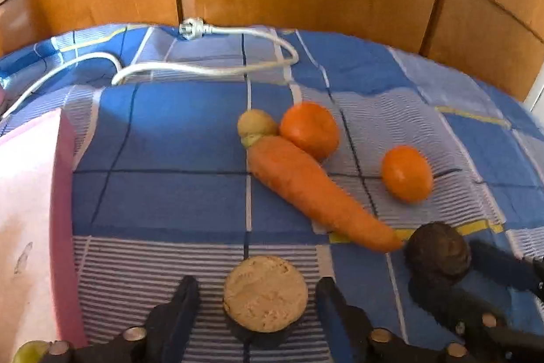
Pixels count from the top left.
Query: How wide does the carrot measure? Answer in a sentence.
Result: A grasp on the carrot requires a jaw opening of about 2.4 centimeters.
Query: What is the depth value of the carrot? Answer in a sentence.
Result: Measured from the camera, the carrot is 14.8 centimeters away.
